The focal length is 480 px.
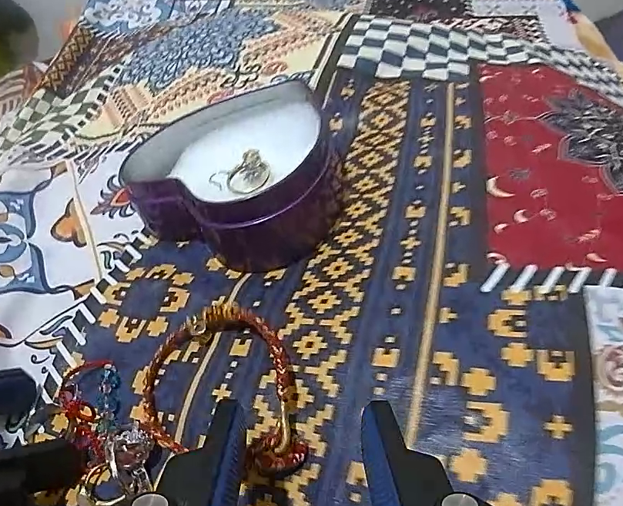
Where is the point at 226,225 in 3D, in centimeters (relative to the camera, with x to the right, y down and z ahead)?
(-3.1, -1.0, 17.2)

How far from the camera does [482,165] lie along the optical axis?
0.665 feet

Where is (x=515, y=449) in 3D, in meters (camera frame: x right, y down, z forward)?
(0.055, 0.051, 0.110)

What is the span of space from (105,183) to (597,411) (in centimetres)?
26.2

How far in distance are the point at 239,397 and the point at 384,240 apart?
80 mm

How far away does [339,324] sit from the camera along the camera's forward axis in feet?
0.50

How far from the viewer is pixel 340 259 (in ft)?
0.59

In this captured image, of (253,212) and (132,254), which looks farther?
(132,254)

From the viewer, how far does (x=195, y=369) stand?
0.511ft

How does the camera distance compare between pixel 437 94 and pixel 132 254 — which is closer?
pixel 132 254

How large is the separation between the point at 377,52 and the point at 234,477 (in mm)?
279

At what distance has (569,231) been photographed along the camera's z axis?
163 mm

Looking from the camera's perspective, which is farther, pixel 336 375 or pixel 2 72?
pixel 2 72

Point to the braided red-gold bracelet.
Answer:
(219, 374)

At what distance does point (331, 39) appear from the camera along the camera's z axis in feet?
1.01

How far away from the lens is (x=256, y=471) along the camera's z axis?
0.13 m

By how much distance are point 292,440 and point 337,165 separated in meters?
0.12

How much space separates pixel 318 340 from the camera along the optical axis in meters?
0.15
